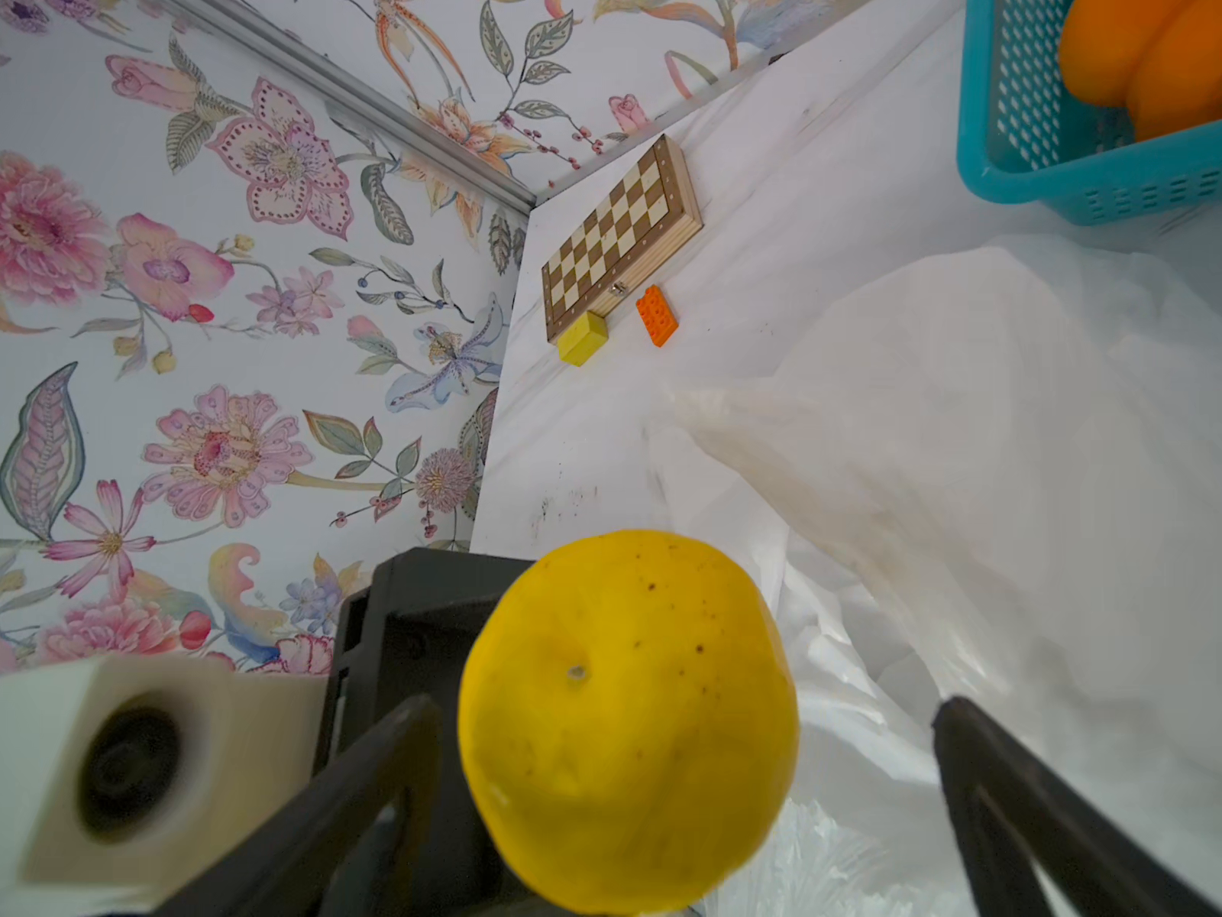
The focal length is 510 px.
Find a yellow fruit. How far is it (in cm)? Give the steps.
Location: (631, 727)
Edges: (465, 774), (789, 675)
Size in the image = √((789 − 465)² + (774 − 675)²) = 339 px
Physical size ≈ 6.4 cm
Depth = focal length × physical size ÷ size in the image = 510 × 6.4 ÷ 339 = 9.6 cm
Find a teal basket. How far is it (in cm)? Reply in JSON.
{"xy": [1043, 147], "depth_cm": 30.0}
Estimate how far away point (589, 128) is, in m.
0.717
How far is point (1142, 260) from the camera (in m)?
0.282
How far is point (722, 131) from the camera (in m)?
0.555
